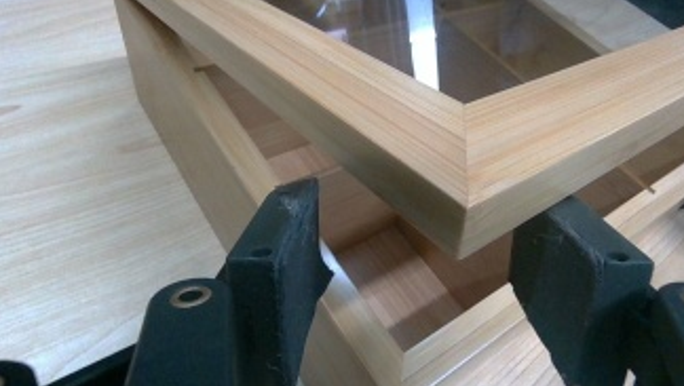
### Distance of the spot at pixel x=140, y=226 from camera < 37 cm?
yes

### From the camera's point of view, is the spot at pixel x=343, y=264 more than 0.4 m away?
no

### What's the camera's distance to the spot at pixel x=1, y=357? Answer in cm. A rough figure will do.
18

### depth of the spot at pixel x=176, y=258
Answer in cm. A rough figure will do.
22

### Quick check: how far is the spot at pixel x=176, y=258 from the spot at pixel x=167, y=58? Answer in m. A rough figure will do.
0.09

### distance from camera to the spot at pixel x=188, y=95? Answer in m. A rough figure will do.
0.18

